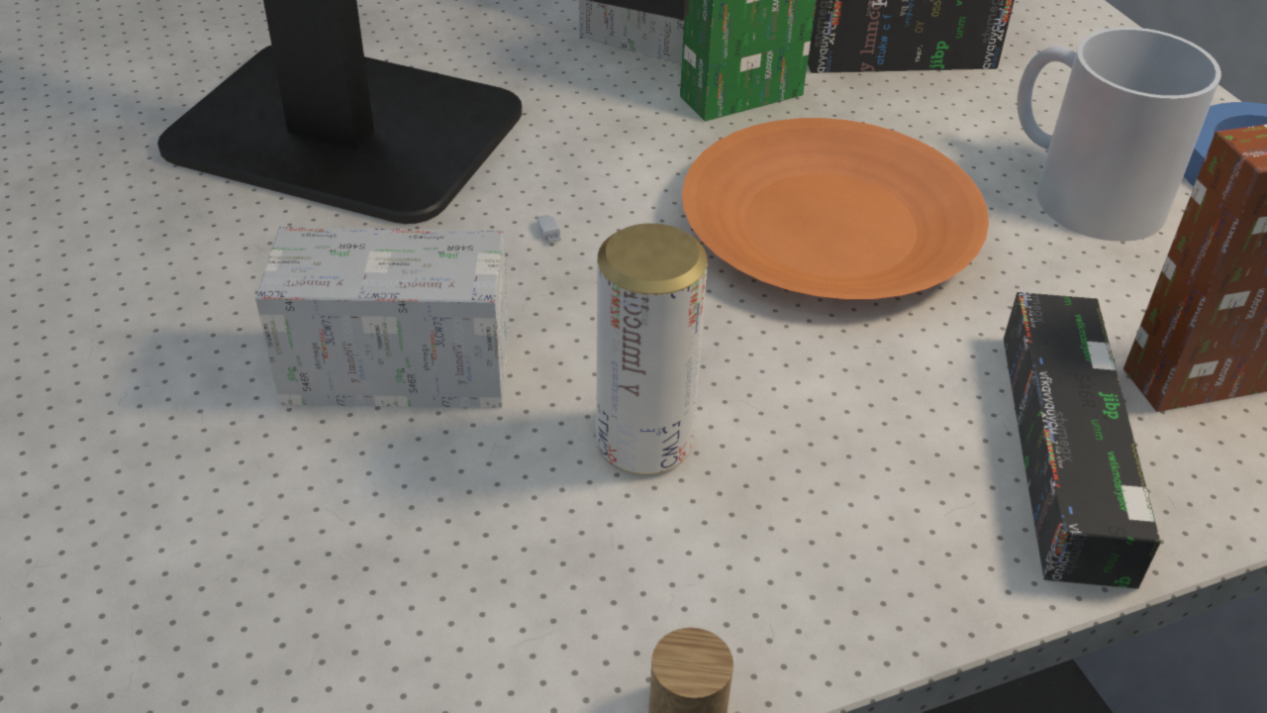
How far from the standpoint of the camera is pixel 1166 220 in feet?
2.85

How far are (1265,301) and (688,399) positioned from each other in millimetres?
317

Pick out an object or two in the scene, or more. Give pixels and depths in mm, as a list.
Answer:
- plug [548,228]: 835 mm
- cylinder [690,672]: 555 mm

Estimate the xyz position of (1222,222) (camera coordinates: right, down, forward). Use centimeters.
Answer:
(29.9, -6.8, 65.3)

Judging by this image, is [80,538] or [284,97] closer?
[80,538]

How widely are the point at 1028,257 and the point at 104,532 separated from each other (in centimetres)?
57.8

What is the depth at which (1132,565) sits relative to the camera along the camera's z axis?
63.0cm

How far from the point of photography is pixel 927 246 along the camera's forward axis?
0.83 metres

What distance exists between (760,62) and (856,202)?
5.52 inches

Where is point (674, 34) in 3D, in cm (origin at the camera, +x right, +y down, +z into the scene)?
(3.2, -24.8, 99.0)

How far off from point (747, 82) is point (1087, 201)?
256mm

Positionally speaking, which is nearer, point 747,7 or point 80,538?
point 80,538

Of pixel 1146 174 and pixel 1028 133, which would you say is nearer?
pixel 1146 174

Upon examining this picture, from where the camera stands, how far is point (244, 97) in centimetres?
93.7

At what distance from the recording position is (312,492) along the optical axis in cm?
67.5

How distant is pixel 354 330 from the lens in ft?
2.24

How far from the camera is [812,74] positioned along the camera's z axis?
100.0 centimetres

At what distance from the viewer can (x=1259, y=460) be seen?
0.71 m
